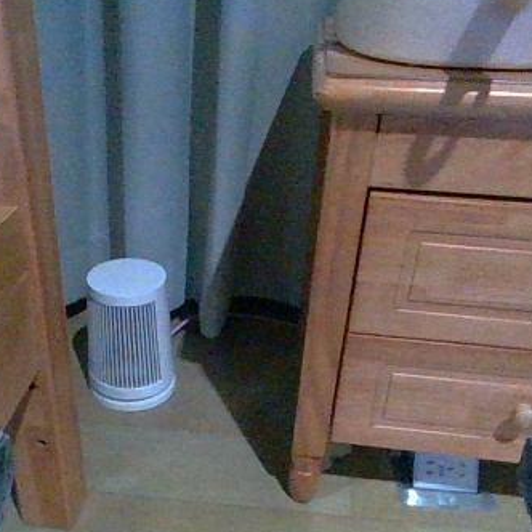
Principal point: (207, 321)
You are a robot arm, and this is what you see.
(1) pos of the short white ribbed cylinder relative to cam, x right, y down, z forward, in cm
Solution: -10.5, 7.2, 90.2
